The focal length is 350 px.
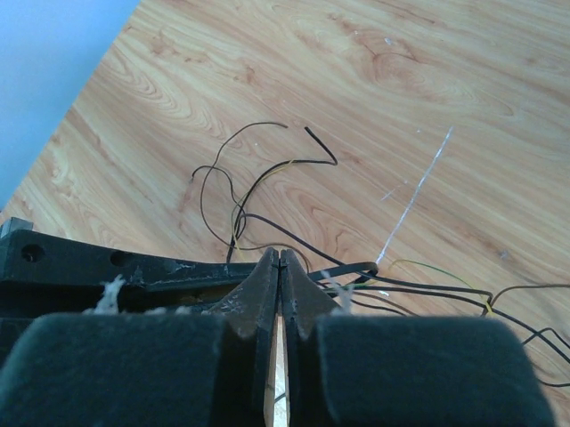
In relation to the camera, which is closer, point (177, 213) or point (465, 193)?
point (465, 193)

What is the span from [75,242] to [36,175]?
55.8 cm

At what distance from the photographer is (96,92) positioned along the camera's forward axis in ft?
1.850

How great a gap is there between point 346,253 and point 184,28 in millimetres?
411

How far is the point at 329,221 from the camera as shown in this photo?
1.189 feet

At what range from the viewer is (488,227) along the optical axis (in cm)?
30.3

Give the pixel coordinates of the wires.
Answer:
(258, 178)

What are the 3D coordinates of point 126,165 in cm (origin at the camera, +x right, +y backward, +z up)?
(-22.7, -50.1, 6.7)

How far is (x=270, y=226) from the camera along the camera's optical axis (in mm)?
388

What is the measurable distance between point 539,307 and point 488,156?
0.135 meters

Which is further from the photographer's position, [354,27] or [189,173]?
[189,173]

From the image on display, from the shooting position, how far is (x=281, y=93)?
16.47 inches

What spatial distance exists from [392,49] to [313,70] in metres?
0.091

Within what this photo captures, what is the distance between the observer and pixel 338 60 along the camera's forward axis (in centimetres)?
39.7

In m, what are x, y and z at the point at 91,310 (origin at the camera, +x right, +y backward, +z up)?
(-0.084, -0.150, -0.044)

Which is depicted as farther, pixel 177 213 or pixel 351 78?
pixel 177 213

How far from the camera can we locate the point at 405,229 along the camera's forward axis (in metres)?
0.331

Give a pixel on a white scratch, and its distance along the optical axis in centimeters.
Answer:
[421,181], 33.4 centimeters

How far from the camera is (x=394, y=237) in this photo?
0.333 metres
